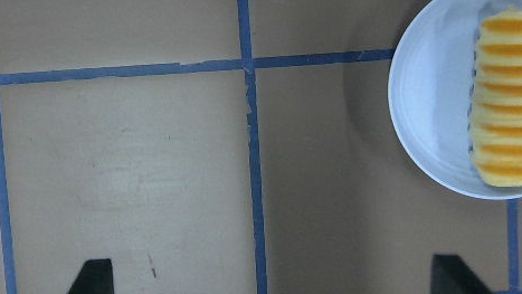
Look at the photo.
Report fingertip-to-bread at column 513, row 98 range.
361 mm.

